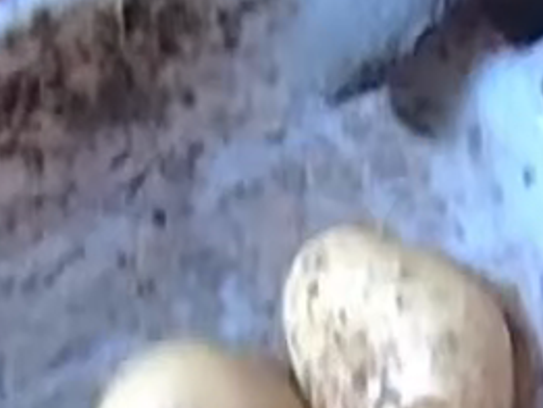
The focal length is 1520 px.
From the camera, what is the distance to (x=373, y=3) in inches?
12.99

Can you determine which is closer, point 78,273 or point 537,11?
point 537,11

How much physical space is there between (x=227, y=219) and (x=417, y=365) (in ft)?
0.246

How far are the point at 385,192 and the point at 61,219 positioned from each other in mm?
81

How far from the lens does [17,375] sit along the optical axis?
38.6cm

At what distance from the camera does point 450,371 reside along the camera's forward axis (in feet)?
1.119

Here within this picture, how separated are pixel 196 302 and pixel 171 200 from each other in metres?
0.027

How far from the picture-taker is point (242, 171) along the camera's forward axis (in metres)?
0.392

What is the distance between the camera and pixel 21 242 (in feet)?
1.261

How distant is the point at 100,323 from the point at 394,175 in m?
0.083

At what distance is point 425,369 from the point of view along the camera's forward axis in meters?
0.342

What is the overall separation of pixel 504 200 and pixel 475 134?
18 mm

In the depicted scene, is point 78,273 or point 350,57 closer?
point 350,57

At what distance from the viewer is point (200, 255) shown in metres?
0.395

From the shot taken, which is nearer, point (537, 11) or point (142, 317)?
point (537, 11)

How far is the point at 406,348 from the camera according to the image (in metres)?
0.345

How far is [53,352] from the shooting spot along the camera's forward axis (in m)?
0.388

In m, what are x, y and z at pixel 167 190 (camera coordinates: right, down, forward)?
(-0.026, -0.003, 0.390)

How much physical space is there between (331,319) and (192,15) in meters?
0.079

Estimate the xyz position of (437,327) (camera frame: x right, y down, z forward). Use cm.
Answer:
(3.8, 2.8, 34.7)

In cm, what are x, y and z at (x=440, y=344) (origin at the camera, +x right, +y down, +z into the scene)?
(3.8, 3.2, 34.4)
